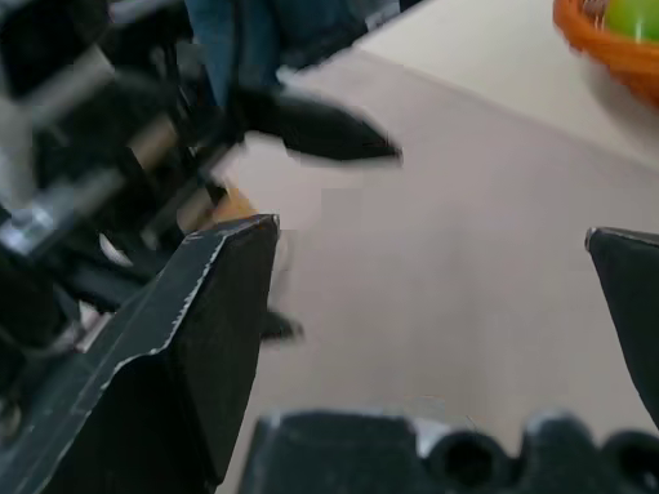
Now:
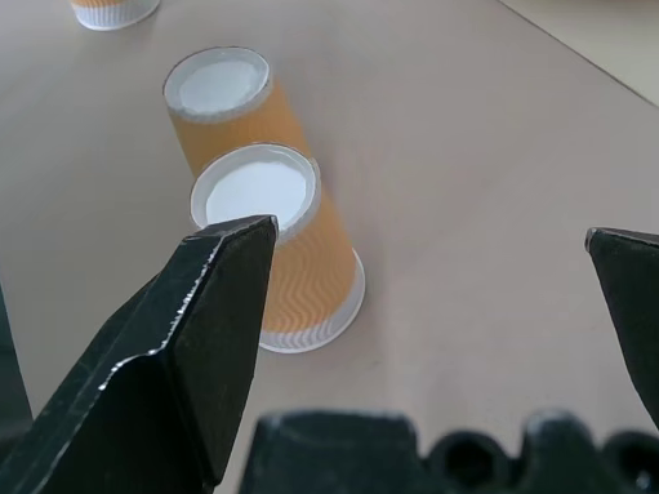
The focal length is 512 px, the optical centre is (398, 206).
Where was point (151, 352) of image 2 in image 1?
on the gripper
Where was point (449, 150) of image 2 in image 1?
out of view
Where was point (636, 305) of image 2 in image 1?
on the gripper
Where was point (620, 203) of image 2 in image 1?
out of view
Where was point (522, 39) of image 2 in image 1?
out of view
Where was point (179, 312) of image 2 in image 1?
on the gripper
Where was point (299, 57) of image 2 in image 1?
[464, 291]
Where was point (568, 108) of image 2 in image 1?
out of view
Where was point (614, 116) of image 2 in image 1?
out of view
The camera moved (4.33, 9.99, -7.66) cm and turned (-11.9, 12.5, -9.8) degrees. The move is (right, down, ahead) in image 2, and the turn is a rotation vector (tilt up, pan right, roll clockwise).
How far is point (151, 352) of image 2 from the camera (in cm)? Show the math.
Same point in image 1: it moves with the camera, so can't triangulate
Depth by eye ≈ 5.7 cm
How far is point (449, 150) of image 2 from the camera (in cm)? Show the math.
Same point in image 1: out of view, so can't triangulate
Depth by eye ≈ 32.1 cm
